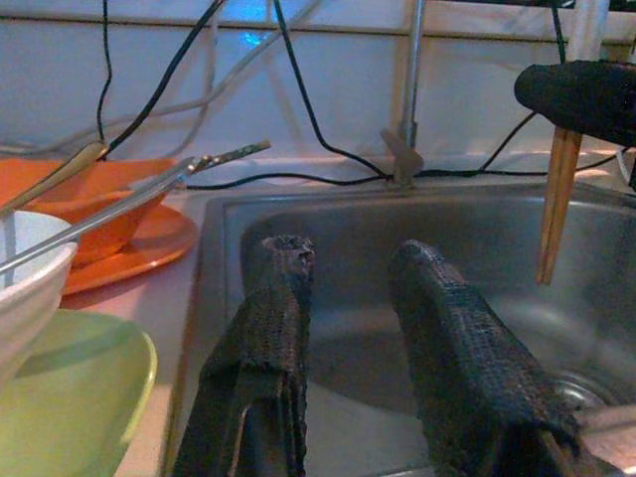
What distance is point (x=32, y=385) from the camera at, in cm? Looks like 16.6 cm.
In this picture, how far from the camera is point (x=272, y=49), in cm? Maybe 48.7 cm.
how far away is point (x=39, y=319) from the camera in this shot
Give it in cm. About 13.6 cm from the camera.
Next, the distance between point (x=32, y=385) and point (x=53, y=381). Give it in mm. My estimate is 7 mm.
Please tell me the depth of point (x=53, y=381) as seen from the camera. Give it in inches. The camera is 6.7 in from point (x=53, y=381).
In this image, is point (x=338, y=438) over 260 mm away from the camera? no
